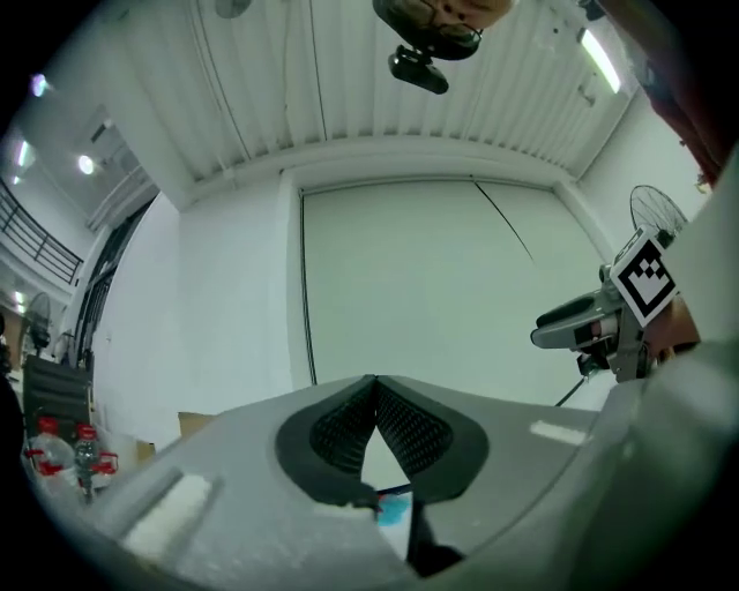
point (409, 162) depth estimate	52 inches
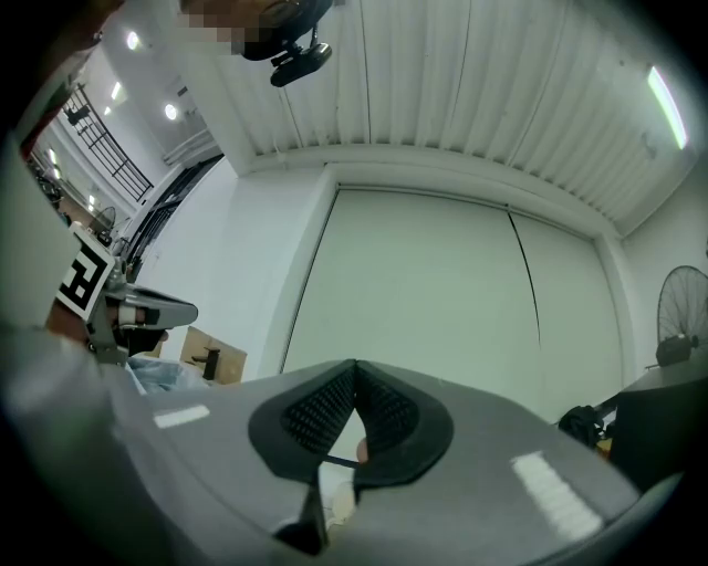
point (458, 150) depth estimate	48 inches
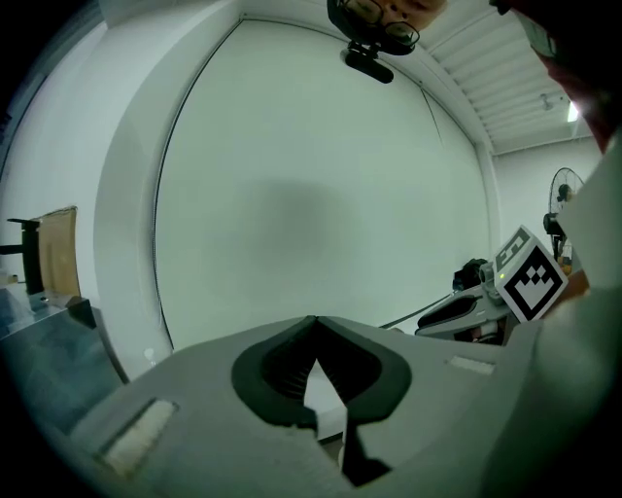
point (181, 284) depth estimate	14 inches
